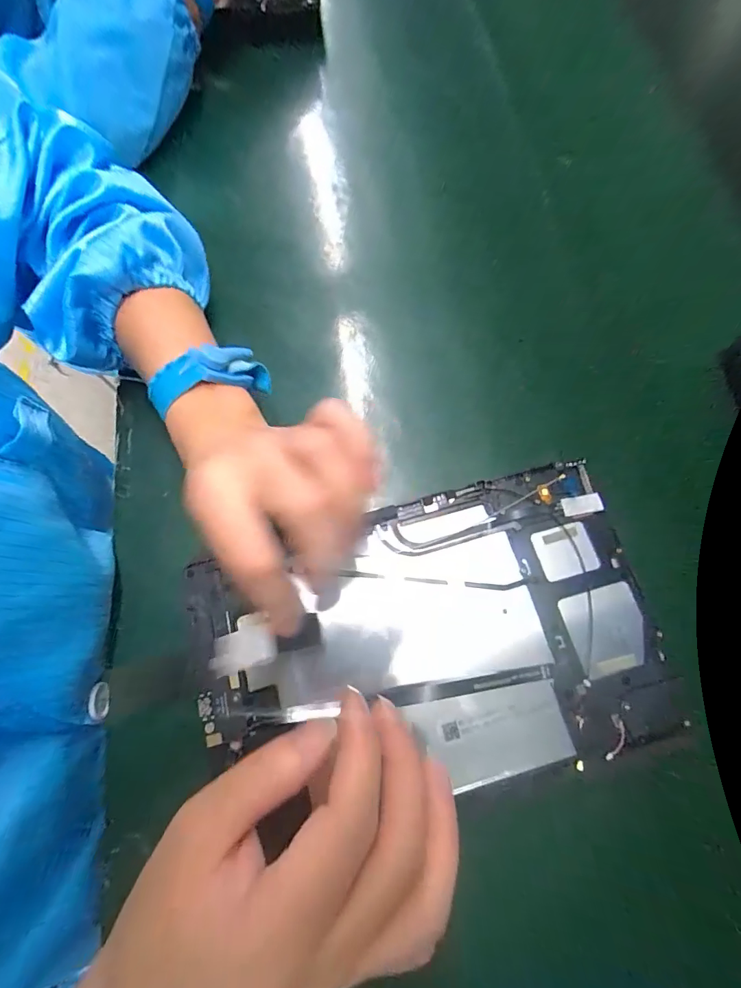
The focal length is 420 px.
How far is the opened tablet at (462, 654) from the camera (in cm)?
22.2
